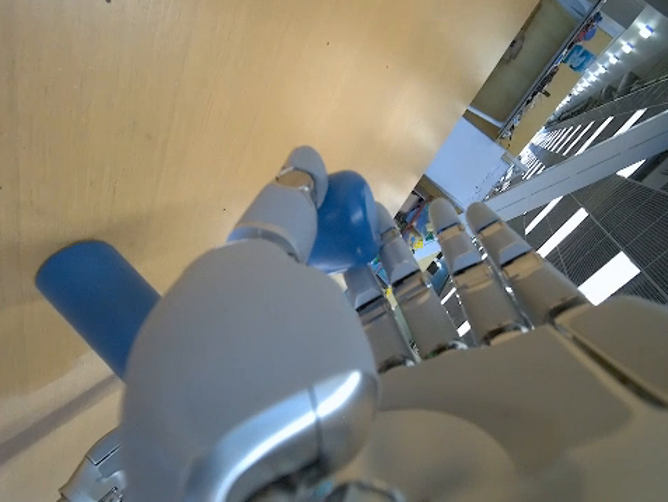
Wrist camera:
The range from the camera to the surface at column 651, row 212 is 3.24 metres.
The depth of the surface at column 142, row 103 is 0.28 metres.
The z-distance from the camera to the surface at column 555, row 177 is 4.77 metres.
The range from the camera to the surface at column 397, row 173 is 1.12 metres.
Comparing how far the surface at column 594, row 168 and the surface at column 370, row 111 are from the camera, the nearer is the surface at column 370, row 111.
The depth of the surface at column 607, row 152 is 4.34 metres.
